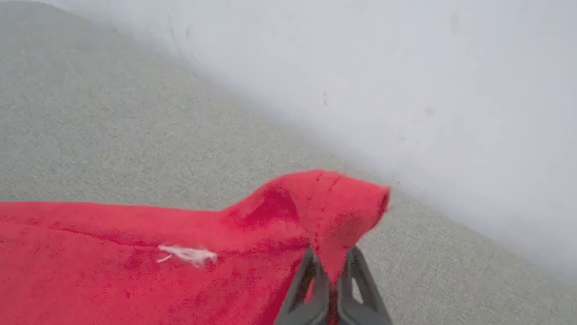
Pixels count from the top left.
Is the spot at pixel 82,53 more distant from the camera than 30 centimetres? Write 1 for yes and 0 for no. 1
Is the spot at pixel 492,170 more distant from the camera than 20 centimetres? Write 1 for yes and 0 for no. 1
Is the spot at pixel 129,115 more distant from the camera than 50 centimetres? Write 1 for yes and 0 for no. 0
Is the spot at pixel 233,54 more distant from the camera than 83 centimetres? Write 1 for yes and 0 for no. 0
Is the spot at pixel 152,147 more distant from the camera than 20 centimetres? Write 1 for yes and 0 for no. 1
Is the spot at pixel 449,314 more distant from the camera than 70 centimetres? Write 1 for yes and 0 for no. 0
